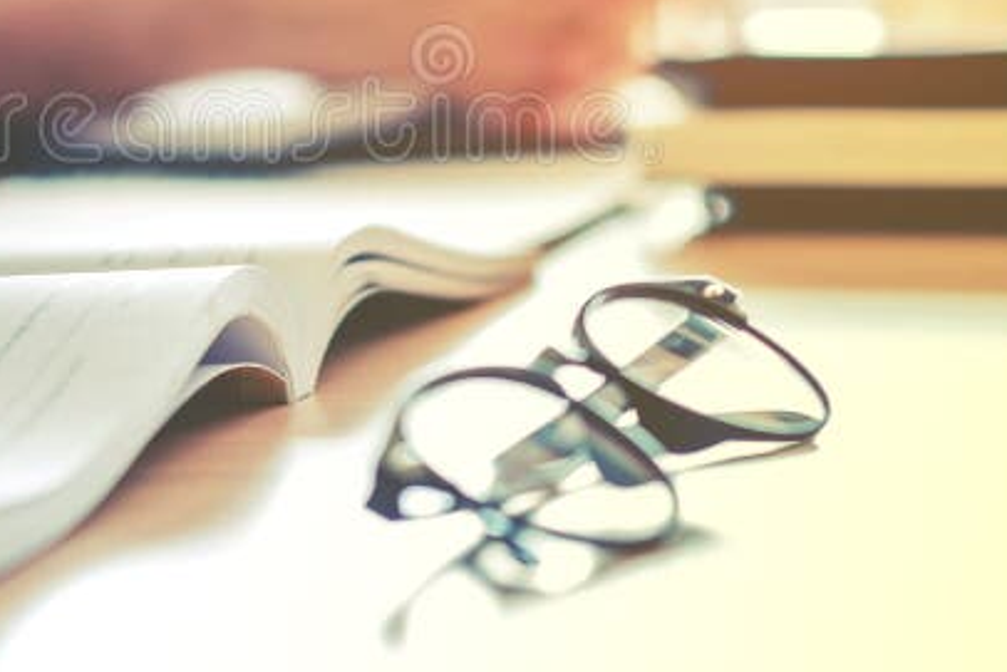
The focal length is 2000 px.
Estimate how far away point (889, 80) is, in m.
0.66
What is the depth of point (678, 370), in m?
0.51
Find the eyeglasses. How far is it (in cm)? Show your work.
Location: (603, 427)
Edges: (370, 502), (792, 358)
Size in the image = √((792 - 370)² + (502 - 358)²) = 446 px
True size ≈ 10.6 cm
Depth = focal length · true size / size in the image = 2000 · 10.6 / 446 = 47.5 cm
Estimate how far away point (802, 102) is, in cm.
67.4
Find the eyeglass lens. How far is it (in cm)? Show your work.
Location: (536, 462)
Edges: (410, 405), (673, 519)
Size in the image = √((673 - 410)² + (519 - 405)²) = 287 px
True size ≈ 6.5 cm
Depth = focal length · true size / size in the image = 2000 · 6.5 / 287 = 45.3 cm
